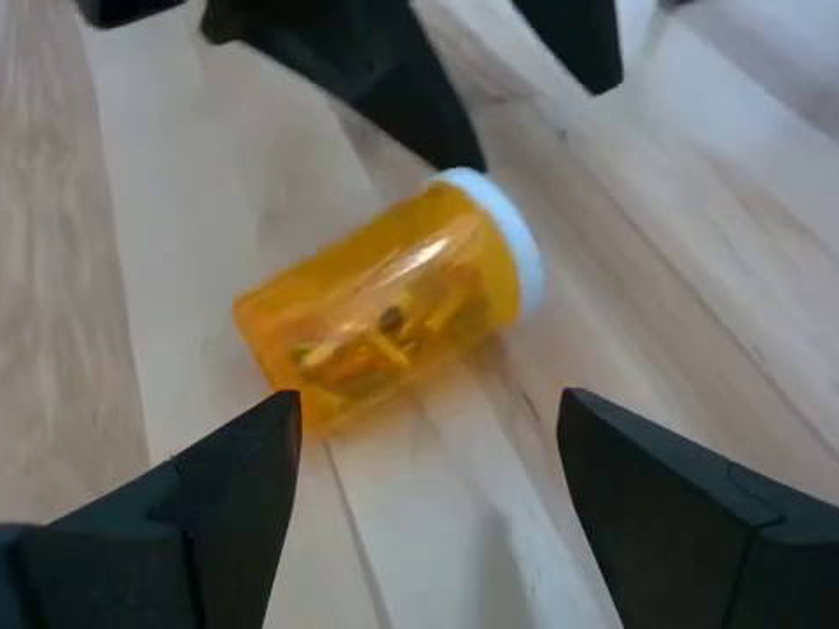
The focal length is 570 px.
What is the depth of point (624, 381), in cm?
15.7
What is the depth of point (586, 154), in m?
0.211
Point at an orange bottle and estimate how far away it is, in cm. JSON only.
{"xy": [385, 304], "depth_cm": 13.1}
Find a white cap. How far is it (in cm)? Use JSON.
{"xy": [467, 180], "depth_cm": 14.1}
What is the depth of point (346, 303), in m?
0.132
